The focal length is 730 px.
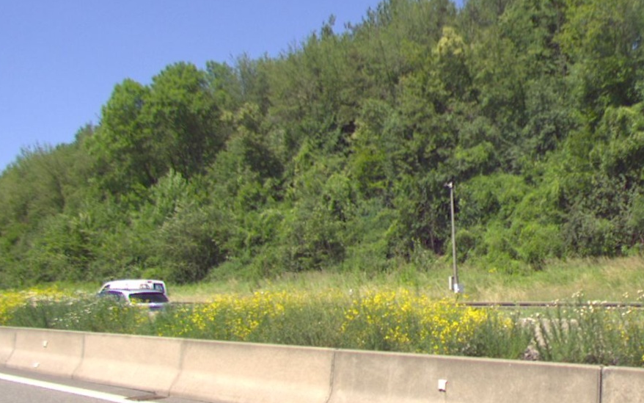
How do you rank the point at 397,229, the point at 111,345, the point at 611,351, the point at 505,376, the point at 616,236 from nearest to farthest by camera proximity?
the point at 505,376 → the point at 611,351 → the point at 111,345 → the point at 616,236 → the point at 397,229

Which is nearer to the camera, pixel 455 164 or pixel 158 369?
pixel 158 369

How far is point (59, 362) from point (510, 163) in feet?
123

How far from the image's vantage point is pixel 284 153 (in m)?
70.0

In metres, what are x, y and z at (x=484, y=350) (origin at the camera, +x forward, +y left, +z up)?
(8.00, -1.82, -1.62)

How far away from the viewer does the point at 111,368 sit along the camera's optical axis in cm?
1275

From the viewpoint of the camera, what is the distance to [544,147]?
4446 cm

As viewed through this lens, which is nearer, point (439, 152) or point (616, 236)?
point (616, 236)

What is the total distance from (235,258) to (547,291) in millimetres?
35777

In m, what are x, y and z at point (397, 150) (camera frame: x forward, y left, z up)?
(55.98, -5.77, 3.74)

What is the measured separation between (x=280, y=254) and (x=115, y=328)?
3846cm

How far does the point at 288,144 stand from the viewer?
70915 mm

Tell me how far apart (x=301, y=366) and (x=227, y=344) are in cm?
168

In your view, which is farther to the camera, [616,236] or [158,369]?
[616,236]

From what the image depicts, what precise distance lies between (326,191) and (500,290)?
2335 cm

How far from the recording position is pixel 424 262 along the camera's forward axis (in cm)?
4336

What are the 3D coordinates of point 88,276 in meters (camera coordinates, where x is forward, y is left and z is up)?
(84.25, 24.99, -8.09)

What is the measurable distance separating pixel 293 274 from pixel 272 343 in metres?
43.0

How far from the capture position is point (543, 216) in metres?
40.7

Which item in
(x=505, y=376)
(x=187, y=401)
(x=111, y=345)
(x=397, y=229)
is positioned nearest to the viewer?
(x=505, y=376)

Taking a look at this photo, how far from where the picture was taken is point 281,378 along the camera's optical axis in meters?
9.14

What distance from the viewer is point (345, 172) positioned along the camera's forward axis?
60154mm

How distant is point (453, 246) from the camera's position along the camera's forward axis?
4177cm
